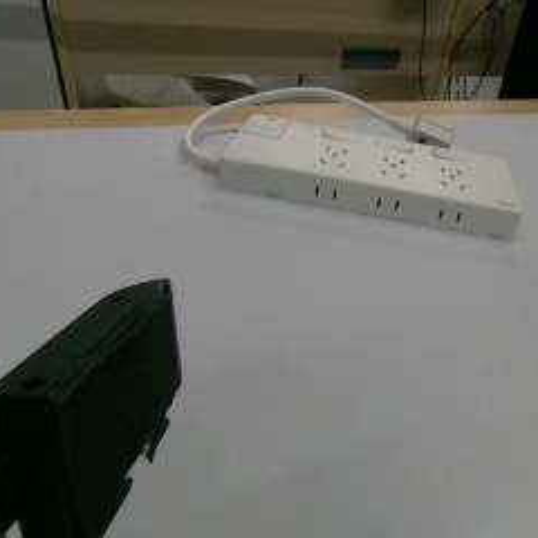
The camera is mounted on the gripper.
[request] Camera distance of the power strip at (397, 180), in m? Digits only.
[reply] 0.343
